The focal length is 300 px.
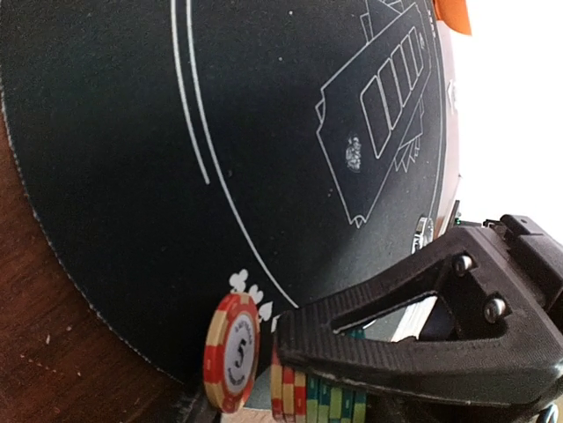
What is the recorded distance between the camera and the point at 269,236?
0.108m

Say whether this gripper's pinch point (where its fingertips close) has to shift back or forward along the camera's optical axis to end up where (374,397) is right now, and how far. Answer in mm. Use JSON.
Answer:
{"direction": "back", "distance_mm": 27}

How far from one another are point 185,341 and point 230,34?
0.316 feet

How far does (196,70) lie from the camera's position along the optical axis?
7.3 cm

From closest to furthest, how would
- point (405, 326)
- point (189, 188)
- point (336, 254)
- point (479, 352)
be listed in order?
1. point (479, 352)
2. point (189, 188)
3. point (336, 254)
4. point (405, 326)

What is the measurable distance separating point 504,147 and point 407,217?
0.507m

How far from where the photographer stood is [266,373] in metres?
0.117

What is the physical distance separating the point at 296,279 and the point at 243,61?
3.45 inches

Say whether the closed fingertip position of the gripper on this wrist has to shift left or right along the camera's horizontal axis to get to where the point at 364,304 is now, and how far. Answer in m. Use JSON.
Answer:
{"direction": "right", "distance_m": 0.021}

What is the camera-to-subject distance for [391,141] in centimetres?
20.0

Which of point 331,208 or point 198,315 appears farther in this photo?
point 331,208

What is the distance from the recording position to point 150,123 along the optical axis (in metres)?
0.066

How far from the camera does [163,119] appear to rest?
6.9 cm

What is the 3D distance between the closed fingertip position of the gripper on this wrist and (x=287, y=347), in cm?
2.8

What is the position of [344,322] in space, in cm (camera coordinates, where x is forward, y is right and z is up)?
(8.3, 1.6, -3.1)

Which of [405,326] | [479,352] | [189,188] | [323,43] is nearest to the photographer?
[479,352]

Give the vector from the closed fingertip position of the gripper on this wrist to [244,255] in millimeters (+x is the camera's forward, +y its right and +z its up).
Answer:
(5, -16, 40)

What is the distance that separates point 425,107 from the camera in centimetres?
27.8

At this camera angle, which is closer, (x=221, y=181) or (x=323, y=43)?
(x=221, y=181)

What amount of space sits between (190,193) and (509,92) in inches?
27.29

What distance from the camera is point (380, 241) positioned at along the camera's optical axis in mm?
203

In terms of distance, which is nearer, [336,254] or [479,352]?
[479,352]

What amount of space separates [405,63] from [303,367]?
0.793 ft

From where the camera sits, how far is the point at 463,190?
2.153 ft

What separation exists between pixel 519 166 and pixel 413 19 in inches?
20.44

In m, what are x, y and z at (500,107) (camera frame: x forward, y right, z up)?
(0.505, 0.463, 0.244)

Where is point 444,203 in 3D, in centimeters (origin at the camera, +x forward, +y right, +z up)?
(44.8, 25.8, 2.7)
